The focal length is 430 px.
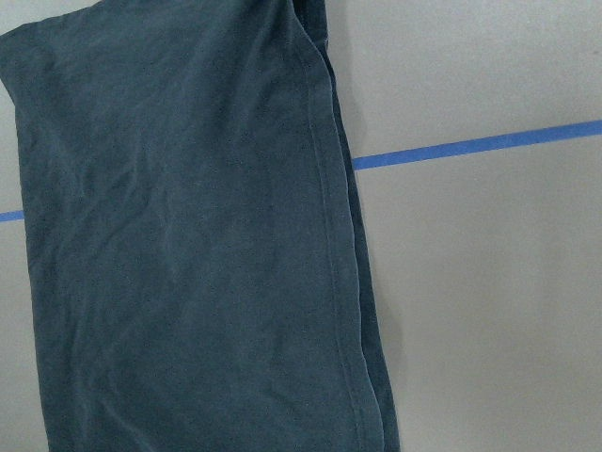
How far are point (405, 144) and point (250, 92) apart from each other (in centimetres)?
14.3

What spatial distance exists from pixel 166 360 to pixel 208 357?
0.045m

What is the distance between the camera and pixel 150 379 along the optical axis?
0.409 meters

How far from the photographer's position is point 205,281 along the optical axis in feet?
1.293

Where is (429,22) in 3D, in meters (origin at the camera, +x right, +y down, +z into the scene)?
(0.098, -0.156, 0.335)

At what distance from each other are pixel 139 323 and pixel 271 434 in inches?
6.33

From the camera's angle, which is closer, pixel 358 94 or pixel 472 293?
pixel 472 293

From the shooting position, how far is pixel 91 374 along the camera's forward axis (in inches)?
16.99

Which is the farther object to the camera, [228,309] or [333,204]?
[228,309]

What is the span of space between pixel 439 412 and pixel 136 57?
16.18 inches

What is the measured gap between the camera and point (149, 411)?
0.406 metres

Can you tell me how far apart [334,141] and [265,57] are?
9.9 centimetres

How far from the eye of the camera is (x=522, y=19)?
1.035ft

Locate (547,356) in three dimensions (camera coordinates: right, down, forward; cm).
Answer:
(17.5, 9.4, 30.9)

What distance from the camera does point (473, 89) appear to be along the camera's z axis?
324mm

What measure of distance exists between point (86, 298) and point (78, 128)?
173 millimetres

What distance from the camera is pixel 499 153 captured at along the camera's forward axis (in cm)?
31.9

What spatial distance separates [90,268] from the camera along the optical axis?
0.436m

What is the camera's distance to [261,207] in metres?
0.375

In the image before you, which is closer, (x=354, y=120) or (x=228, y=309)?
(x=354, y=120)

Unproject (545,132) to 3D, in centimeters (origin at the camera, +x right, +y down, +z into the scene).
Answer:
(17.4, -6.6, 31.1)
